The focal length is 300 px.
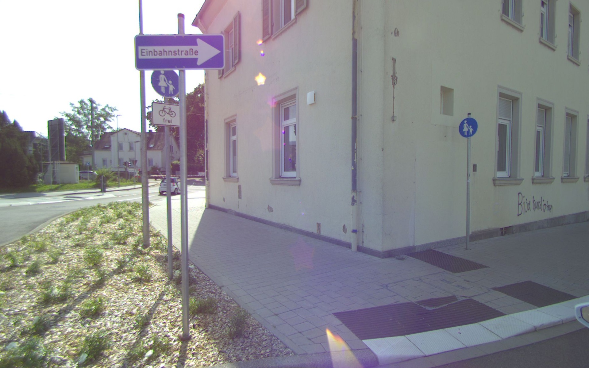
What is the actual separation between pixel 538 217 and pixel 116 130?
71.3 meters

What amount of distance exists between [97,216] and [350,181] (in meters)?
9.60

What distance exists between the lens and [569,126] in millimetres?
11218

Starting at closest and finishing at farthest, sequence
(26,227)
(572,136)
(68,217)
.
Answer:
(26,227)
(68,217)
(572,136)

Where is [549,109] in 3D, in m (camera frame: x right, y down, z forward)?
(8.26, -2.41, 9.85)

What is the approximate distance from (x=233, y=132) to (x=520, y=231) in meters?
10.4

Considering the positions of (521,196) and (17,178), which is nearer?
(521,196)

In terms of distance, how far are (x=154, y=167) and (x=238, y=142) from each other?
182 ft

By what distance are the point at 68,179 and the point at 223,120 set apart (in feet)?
104

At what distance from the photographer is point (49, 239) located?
6.38 meters

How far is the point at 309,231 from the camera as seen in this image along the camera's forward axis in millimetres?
7467

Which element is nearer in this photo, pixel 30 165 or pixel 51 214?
pixel 51 214

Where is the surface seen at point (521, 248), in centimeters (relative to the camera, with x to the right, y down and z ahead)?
(484, 128, 649)

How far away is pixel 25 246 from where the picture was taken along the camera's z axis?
19.2ft

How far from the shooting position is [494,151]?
898 cm

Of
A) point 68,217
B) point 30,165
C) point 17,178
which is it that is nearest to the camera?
point 68,217

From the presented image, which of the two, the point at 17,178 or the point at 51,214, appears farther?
the point at 17,178

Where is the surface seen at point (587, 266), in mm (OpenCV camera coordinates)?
(5073, 1351, 5261)

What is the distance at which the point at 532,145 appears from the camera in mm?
9885

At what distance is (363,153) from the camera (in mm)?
5923

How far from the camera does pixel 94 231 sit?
7.67 m

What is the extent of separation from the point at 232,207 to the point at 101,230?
4.70 metres

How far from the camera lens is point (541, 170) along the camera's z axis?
32.7 ft
